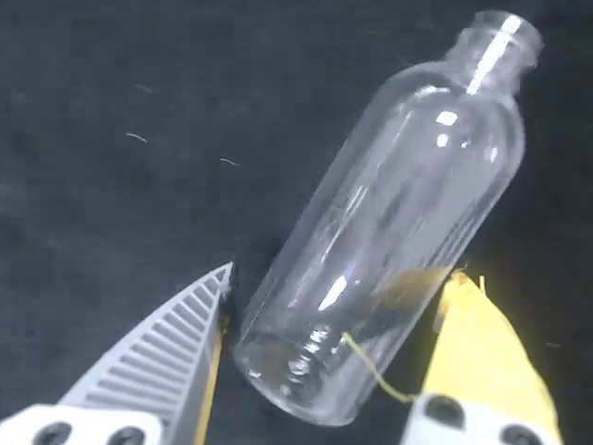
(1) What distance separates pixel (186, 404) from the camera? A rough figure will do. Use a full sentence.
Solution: The range from the camera to pixel (186, 404) is 84 millimeters.
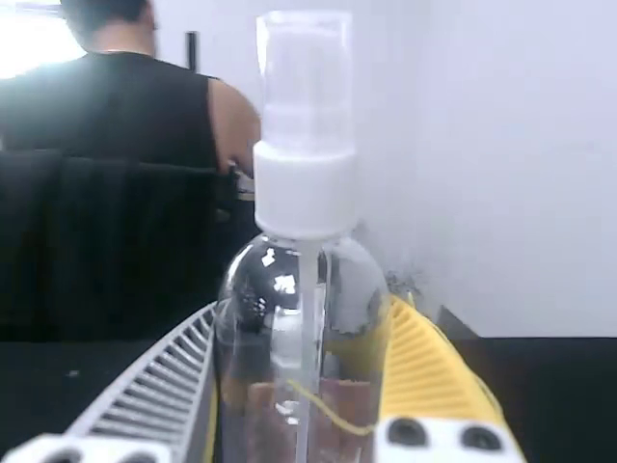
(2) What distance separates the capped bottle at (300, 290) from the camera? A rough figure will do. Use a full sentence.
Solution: The range from the camera to the capped bottle at (300, 290) is 96 millimeters.
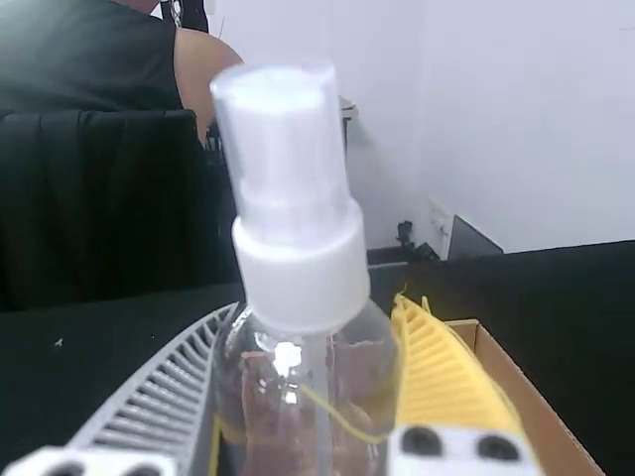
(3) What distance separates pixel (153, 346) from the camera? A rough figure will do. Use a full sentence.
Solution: The range from the camera to pixel (153, 346) is 362 millimeters.
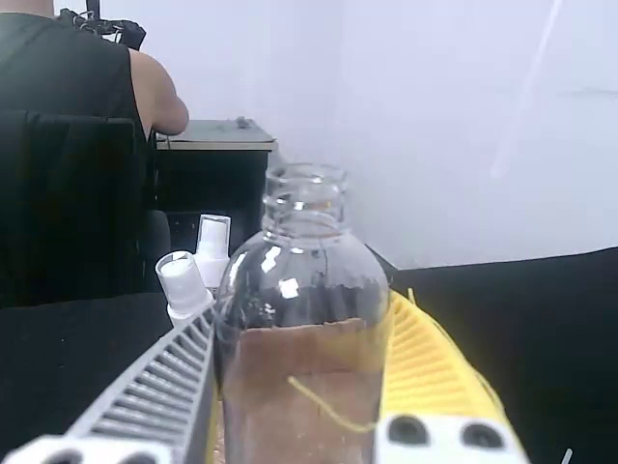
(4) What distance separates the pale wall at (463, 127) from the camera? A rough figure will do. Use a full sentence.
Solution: The range from the camera to the pale wall at (463, 127) is 1003 millimeters.
